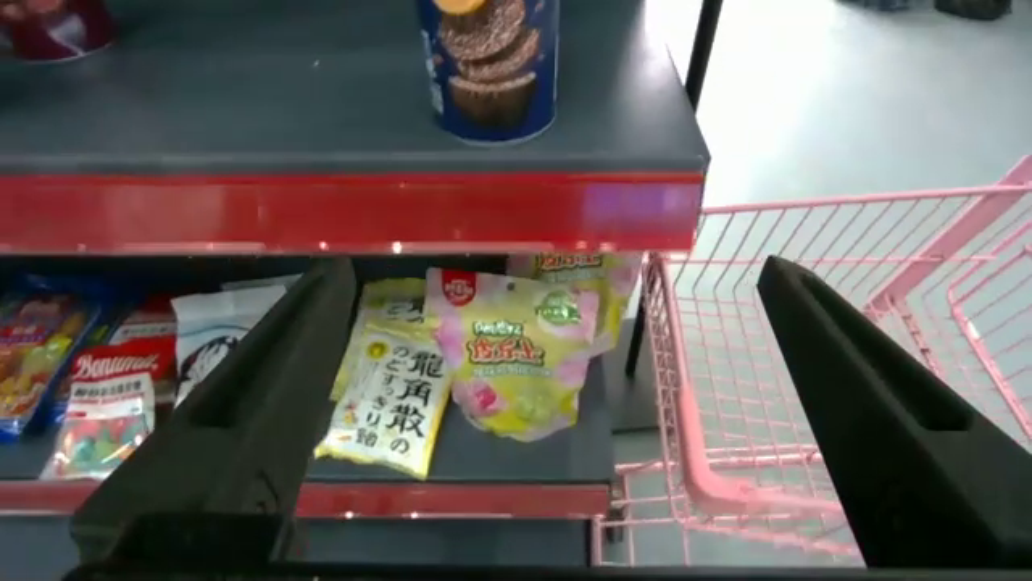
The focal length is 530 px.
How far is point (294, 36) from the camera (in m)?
0.37
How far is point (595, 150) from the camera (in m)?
0.25
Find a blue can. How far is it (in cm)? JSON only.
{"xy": [489, 37], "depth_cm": 22.4}
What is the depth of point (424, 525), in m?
0.93
